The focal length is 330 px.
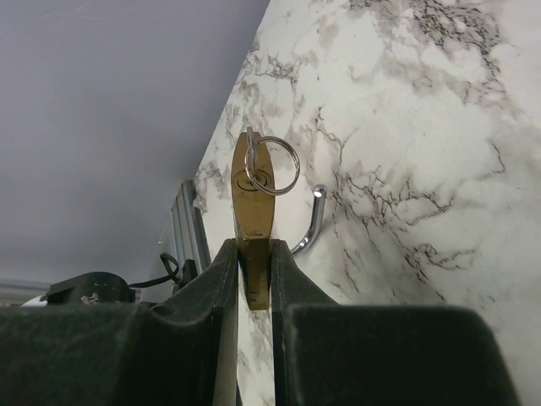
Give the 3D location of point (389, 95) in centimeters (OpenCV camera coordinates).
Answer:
(7.3, -6.8, 20.6)

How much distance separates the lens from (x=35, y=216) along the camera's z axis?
22.16 inches

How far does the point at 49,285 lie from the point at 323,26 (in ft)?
2.199

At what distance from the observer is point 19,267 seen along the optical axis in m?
0.606

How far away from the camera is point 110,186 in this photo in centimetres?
57.3

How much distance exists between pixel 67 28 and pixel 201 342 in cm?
52.5

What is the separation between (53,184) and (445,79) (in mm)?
585

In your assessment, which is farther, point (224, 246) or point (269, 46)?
point (269, 46)

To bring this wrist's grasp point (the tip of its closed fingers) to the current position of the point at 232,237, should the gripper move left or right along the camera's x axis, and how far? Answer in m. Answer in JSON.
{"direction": "left", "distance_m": 0.037}

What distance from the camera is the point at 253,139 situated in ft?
0.403

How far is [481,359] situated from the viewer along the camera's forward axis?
30mm

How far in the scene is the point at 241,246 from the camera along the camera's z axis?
120 mm

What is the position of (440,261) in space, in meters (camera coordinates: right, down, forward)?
(0.078, 0.026, 0.153)

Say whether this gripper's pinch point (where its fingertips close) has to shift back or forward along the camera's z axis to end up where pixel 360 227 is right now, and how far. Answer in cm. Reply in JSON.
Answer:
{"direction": "forward", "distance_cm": 5.2}

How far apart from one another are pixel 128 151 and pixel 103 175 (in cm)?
6.1

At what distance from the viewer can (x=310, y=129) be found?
27.6 centimetres

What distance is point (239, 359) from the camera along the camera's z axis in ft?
0.949

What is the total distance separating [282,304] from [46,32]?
52.4 cm

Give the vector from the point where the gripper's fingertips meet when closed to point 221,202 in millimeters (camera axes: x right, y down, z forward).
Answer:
(-57, -22, 267)

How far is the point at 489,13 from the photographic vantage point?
160 millimetres

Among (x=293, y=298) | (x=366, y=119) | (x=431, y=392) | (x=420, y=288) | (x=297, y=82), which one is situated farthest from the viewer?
(x=297, y=82)

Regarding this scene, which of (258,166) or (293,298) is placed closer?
(293,298)

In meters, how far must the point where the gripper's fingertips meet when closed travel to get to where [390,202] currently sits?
0.084

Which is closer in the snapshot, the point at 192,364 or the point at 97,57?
the point at 192,364

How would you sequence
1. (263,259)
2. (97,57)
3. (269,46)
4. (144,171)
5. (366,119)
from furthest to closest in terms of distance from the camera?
(144,171)
(97,57)
(269,46)
(366,119)
(263,259)

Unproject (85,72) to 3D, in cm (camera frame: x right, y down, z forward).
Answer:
(-26.6, -18.8, 46.7)

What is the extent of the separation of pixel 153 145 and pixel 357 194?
43.7 centimetres
